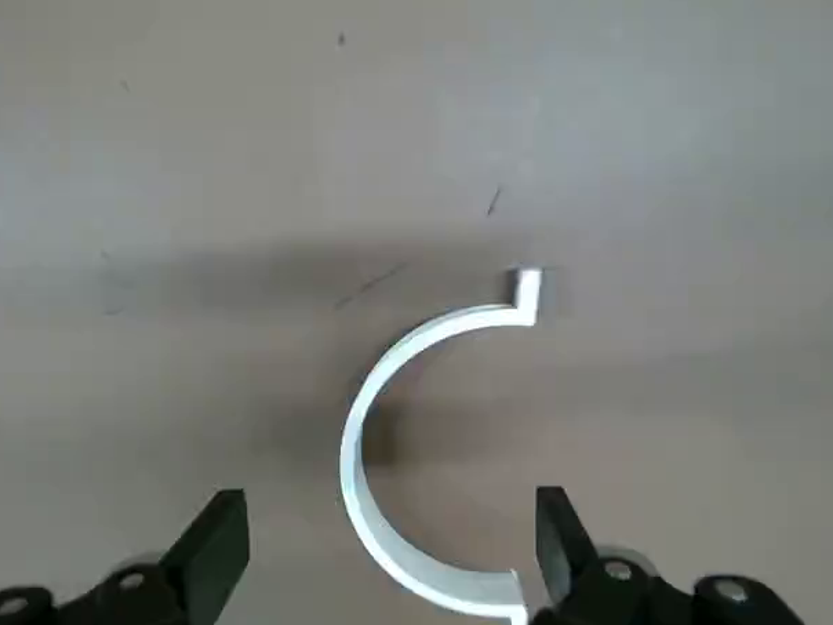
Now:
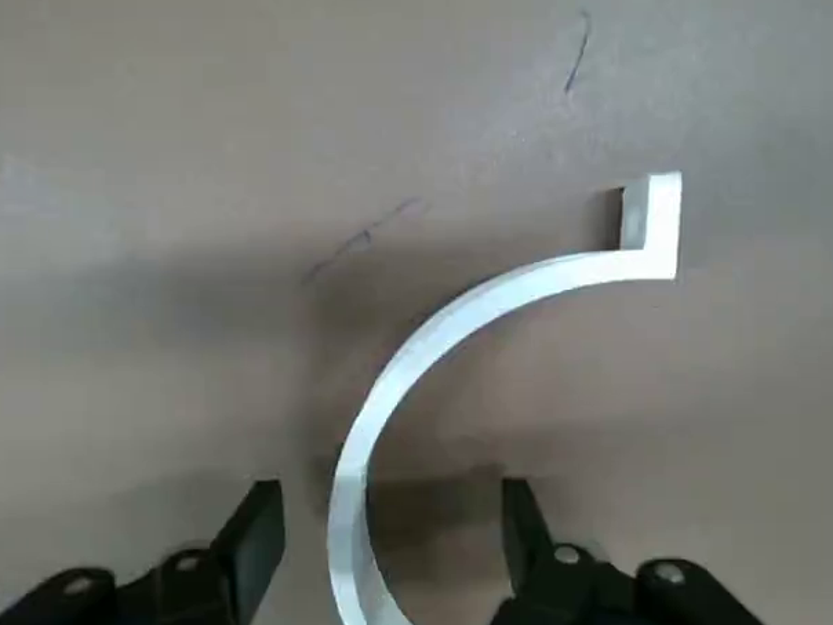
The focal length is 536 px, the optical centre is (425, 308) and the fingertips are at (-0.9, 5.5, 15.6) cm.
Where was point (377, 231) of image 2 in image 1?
[377, 282]
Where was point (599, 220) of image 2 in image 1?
[502, 287]
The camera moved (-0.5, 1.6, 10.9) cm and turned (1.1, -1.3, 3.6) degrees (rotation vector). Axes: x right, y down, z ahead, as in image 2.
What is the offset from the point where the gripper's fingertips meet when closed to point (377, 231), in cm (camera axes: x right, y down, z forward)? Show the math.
In image 1: (377, 282)
Lens distortion: small
With the camera's turn undone = (377, 282) rotated by (-1.1, 1.3, -3.6) degrees = (388, 295)
Disparity in y = 295 - 231 = 64 px
Pixels from centre = 295 - 308 = -13 px
Depth = (focal length · move down - pixels from centre · move ahead) / disparity = (536 · 1.6 - (-13) · 10.9) / 64 = (857.6 - (-141.7)) / 64 = 999.3 / 64 = 15.6 cm
Right of the camera = (x - centre x) · depth / focal length = (377 - 425) · 15.6 / 536 = -1.4 cm
Down from the camera = (y - centre y) · depth / focal length = (231 - 308) · 15.6 / 536 = -2.2 cm
Offset = (right, down, depth) - fingertips = (-1.4, -2.2, 15.6) - (-0.9, 5.5, 15.6) = (-0.5, -7.7, 0.0) cm
Is that point where the fingertips would close? no
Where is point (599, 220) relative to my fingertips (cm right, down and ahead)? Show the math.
In image 1: (502, 287)
Lens distortion: small
With the camera's turn undone = (502, 287) rotated by (-1.1, 1.3, -3.6) degrees = (513, 292)
Disparity in x = 513 - 599 = -86 px
Pixels from centre = 513 - 425 = 88 px
Depth = (focal length · move right - pixels from centre · move ahead) / disparity = (536 · (-0.5) - 88 · 10.9) / (-86) = (-268 - 959.2) / (-86) = -1227.2 / (-86) = 14.3 cm
Right of the camera = (x - centre x) · depth / focal length = (599 - 425) · 14.3 / 536 = 4.6 cm
Down from the camera = (y - centre y) · depth / focal length = (220 - 308) · 14.3 / 536 = -2.3 cm
Offset = (right, down, depth) - fingertips = (4.6, -2.3, 14.3) - (-0.9, 5.5, 15.6) = (5.5, -7.8, -1.3) cm
Is that point where the fingertips would close? no
